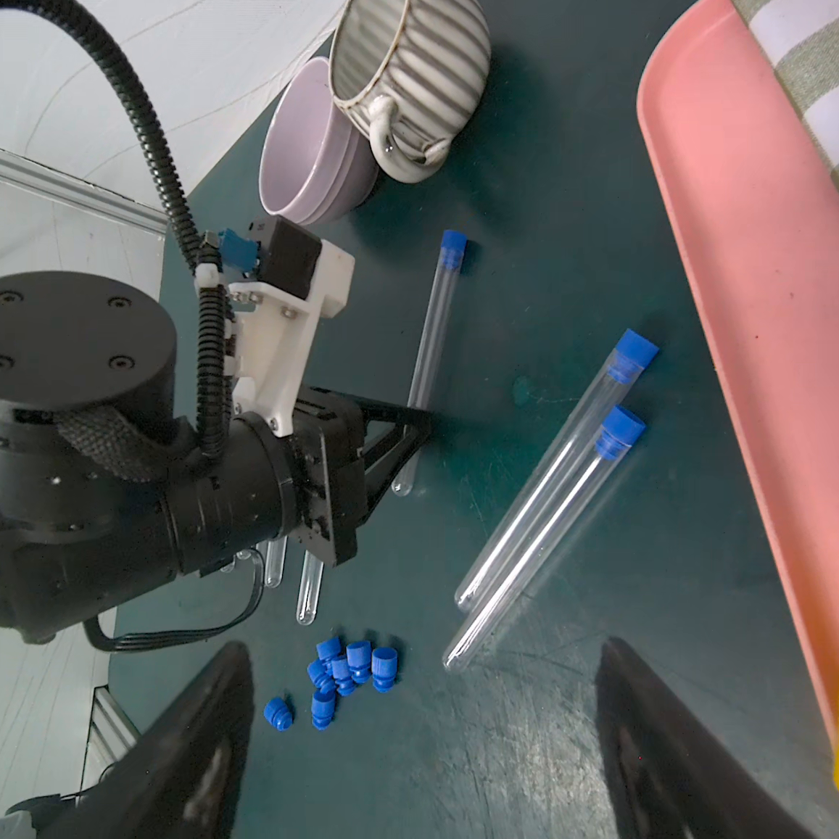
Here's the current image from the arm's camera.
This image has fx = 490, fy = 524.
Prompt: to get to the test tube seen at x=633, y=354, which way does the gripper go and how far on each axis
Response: Right 9.6 cm, up 0.4 cm, forward 14.2 cm.

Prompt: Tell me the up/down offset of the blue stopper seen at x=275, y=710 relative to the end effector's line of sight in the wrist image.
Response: Down 28.2 cm.

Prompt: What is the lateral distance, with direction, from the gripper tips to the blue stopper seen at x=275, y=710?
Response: Left 10.9 cm.

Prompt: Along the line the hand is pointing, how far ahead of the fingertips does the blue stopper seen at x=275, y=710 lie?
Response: ~16.9 cm.

